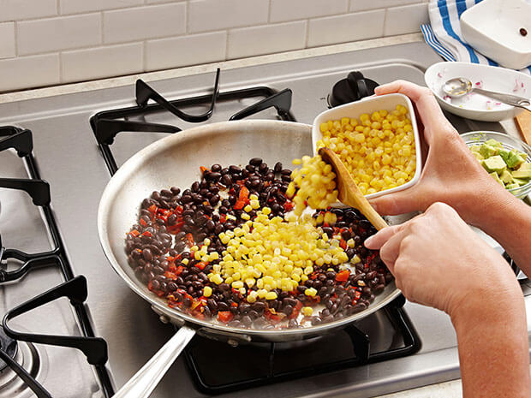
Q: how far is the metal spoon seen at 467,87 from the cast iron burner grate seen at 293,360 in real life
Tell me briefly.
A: Straight line: 55 centimetres.
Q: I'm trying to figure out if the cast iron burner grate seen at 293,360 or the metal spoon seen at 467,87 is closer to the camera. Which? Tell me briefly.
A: The cast iron burner grate is nearer the lens.
